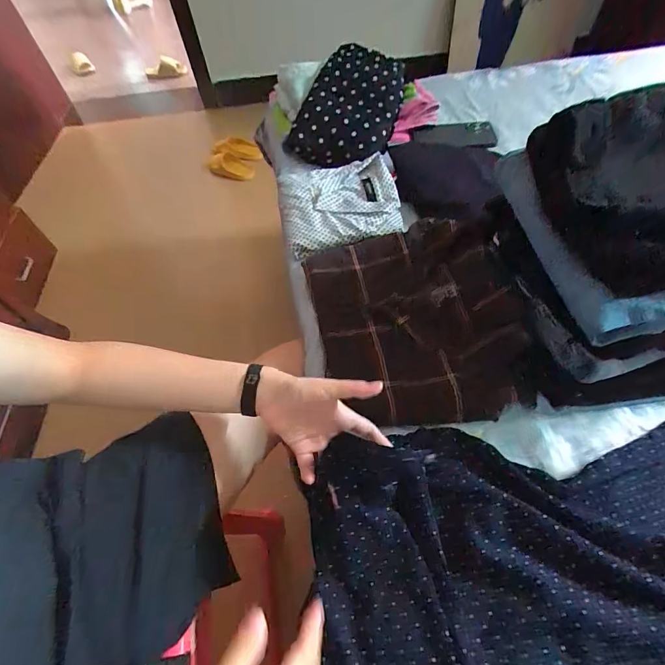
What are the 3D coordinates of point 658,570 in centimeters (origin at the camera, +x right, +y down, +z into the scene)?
(29.9, 21.8, 34.9)

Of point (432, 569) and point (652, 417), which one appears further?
point (652, 417)

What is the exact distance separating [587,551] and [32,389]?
21.13 inches

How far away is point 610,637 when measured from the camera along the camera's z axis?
1.081 ft

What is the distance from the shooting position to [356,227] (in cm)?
62.5

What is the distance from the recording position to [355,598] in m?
0.367

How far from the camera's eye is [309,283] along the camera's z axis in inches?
23.01

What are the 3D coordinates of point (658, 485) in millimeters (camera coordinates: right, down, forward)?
(335, 157, 391)

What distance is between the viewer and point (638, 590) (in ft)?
1.126

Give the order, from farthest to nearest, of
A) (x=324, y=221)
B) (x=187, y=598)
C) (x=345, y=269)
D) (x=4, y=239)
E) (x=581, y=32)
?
(x=581, y=32) > (x=4, y=239) > (x=324, y=221) > (x=345, y=269) > (x=187, y=598)

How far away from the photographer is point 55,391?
35.8cm

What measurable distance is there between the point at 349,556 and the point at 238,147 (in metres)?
1.690

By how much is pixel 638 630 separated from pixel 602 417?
209mm

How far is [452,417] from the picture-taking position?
1.525 feet

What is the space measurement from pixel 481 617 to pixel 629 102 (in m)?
0.520

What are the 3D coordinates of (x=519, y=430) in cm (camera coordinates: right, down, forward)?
(22.2, 11.5, 45.1)

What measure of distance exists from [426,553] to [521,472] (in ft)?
0.439

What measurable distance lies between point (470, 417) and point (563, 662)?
8.94 inches

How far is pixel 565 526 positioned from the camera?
1.235ft

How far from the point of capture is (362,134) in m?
0.749

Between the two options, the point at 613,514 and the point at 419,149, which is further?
the point at 419,149

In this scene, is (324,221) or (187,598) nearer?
(187,598)

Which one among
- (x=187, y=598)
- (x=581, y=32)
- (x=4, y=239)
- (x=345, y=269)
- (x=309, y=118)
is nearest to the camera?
(x=187, y=598)
